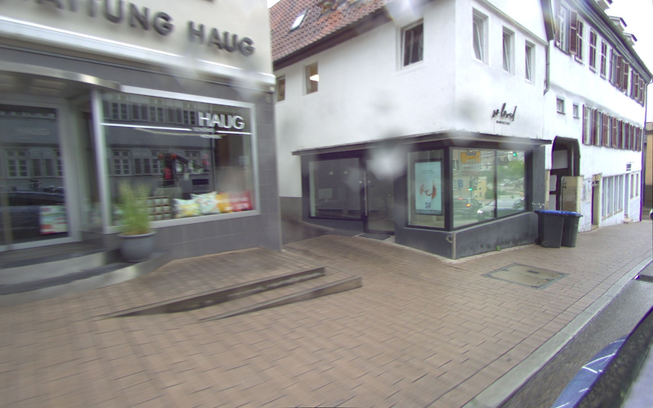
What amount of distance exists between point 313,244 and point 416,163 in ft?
16.2

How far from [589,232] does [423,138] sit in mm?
11413

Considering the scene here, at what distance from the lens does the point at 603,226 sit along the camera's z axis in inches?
648

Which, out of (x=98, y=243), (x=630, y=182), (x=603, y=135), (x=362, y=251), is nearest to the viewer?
(x=98, y=243)

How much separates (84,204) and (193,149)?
11.8 feet

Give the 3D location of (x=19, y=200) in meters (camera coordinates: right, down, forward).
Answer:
(-7.45, 0.02, 8.32)

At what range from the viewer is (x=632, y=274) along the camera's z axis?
6.49m

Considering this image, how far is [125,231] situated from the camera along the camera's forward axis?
500 cm

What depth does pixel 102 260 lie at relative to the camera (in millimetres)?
4686

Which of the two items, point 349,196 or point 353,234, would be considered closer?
point 353,234

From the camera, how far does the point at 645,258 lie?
27.4 ft

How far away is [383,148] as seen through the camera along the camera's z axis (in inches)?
337

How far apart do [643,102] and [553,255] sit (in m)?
22.5

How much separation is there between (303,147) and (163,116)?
416cm

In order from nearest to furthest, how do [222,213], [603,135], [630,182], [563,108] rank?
[222,213] < [563,108] < [603,135] < [630,182]

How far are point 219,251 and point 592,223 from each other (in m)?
16.6

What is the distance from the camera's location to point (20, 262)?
4820mm

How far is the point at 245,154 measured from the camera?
7.13 m

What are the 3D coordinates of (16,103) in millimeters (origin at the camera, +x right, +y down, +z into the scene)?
(-4583, -1395, 5070)

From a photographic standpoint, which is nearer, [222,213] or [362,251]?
[222,213]

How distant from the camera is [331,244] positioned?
8248mm

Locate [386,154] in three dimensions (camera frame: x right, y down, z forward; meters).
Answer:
(1.70, -1.17, 9.00)

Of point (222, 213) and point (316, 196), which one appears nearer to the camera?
point (222, 213)
